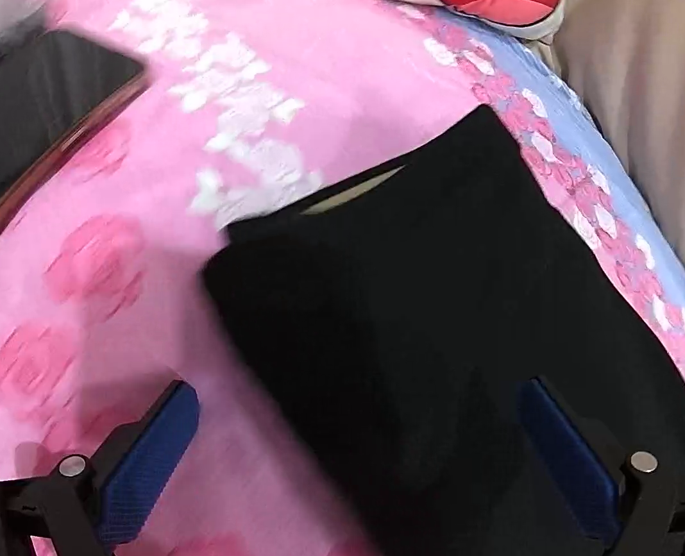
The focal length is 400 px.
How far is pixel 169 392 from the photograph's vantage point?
0.302 ft

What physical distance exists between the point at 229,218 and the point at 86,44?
4.64 inches

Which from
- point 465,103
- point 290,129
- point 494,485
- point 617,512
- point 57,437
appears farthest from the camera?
point 465,103

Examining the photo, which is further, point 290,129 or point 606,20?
point 606,20

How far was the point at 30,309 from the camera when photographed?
0.091m

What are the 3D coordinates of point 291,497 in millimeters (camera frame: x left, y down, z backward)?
(15, 64, -102)

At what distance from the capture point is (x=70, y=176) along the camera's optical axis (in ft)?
0.376

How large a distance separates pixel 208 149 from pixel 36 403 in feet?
0.367

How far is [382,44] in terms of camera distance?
0.813 ft

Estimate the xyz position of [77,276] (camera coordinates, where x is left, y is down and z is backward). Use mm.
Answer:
(82, 0, -102)

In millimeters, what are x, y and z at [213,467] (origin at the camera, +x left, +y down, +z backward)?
(36, 53, -97)

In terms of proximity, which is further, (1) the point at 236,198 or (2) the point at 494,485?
(1) the point at 236,198

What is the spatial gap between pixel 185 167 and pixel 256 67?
81 millimetres

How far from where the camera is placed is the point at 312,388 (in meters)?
0.115

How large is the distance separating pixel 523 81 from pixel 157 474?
43.3 cm

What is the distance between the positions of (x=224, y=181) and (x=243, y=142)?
24mm

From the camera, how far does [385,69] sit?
230 mm

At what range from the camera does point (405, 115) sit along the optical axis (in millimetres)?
213

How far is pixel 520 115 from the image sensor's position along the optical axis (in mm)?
298

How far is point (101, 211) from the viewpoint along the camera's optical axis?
0.114 m

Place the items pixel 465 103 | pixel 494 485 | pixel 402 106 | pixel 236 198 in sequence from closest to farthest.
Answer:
pixel 494 485, pixel 236 198, pixel 402 106, pixel 465 103

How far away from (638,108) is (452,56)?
0.233m

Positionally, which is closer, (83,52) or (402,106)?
(83,52)
